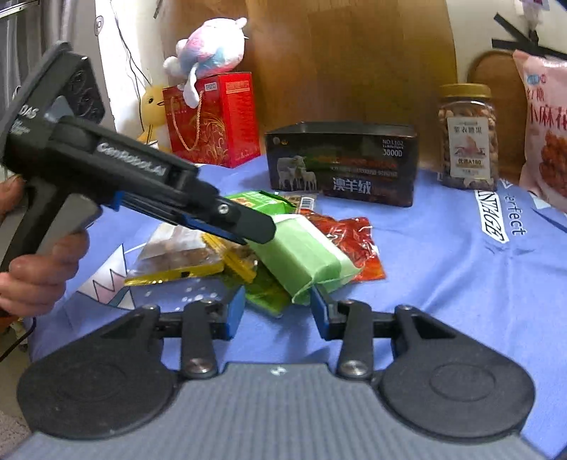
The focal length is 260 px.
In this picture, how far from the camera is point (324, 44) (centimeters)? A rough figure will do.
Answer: Depth: 40 cm.
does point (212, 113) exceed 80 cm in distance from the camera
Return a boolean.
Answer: false
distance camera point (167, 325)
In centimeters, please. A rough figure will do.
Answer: That's 8 cm.
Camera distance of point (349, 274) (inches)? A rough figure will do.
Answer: About 7 in from the camera.
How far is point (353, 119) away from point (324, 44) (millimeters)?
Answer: Roughly 157 mm in a straight line.
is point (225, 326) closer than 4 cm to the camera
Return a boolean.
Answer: false
